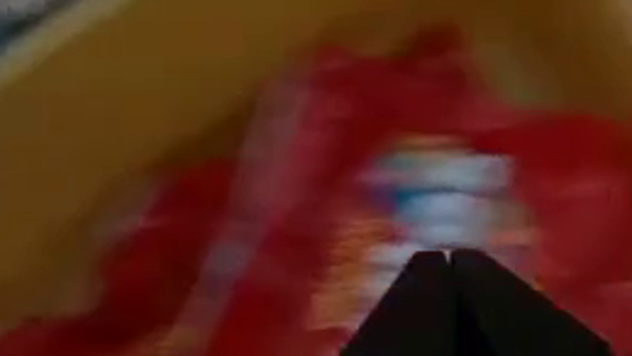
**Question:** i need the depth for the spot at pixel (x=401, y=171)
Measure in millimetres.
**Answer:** 133 mm

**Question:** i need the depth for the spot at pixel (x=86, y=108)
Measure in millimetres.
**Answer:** 126 mm

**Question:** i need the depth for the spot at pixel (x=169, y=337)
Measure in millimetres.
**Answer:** 140 mm

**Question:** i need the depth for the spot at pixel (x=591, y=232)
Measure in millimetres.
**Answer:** 126 mm

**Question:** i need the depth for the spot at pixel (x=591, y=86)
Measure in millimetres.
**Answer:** 140 mm

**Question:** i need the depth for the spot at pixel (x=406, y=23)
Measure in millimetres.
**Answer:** 150 mm

